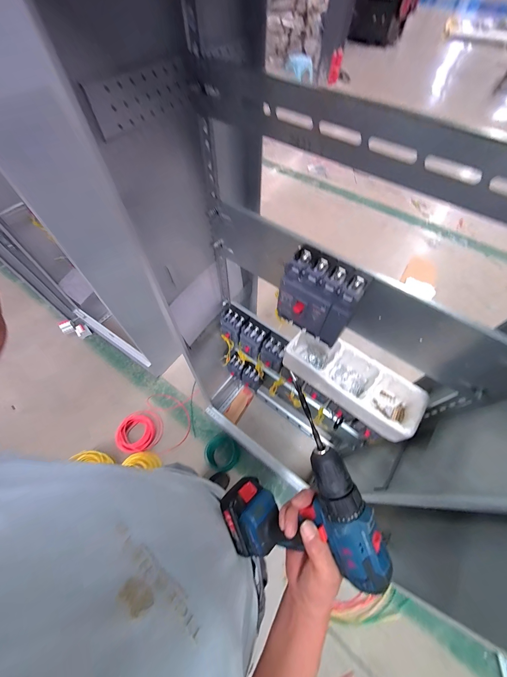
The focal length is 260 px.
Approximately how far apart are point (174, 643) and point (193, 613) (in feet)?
0.087

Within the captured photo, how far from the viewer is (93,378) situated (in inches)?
66.80

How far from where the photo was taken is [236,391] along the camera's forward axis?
157.8 cm

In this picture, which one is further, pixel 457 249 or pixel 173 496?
pixel 457 249

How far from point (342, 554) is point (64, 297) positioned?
1870mm

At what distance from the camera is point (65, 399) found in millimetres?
1633

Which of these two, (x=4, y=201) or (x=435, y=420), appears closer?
(x=435, y=420)

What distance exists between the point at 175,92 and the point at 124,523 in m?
0.586

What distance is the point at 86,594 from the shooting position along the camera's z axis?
7.12 inches

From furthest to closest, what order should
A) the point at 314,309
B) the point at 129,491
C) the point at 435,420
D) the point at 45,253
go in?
the point at 45,253
the point at 435,420
the point at 314,309
the point at 129,491

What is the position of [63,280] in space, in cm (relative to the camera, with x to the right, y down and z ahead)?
(-107.9, -32.7, 146.3)

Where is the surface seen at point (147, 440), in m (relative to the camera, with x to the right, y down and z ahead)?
(-0.597, 0.576, 1.448)

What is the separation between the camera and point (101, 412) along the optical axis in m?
1.604

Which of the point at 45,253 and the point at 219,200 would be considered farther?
the point at 45,253

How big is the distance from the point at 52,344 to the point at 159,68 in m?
1.870

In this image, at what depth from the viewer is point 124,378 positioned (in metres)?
1.683

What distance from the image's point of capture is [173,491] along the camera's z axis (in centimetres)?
35.0

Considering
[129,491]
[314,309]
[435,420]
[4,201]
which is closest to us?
[129,491]

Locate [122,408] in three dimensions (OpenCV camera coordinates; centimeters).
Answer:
(-81.3, 43.4, 159.6)

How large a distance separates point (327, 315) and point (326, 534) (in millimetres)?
324

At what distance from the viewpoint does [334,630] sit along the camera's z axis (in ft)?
3.814

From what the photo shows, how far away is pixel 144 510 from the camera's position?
283 mm

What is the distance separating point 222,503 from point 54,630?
26.0 centimetres
